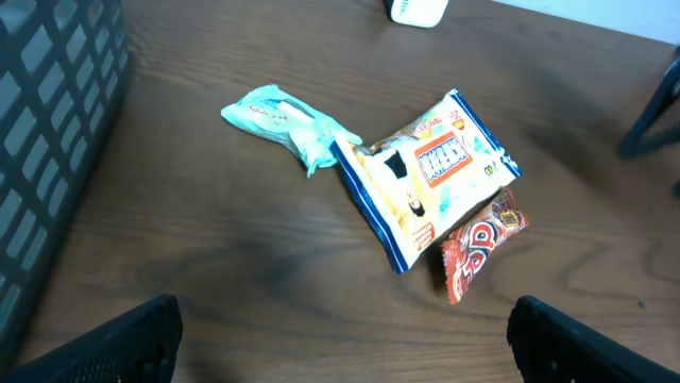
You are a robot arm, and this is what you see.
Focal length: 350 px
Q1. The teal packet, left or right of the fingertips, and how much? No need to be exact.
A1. Looks like 7 cm to the left.

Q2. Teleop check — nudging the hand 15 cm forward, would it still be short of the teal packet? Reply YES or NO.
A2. YES

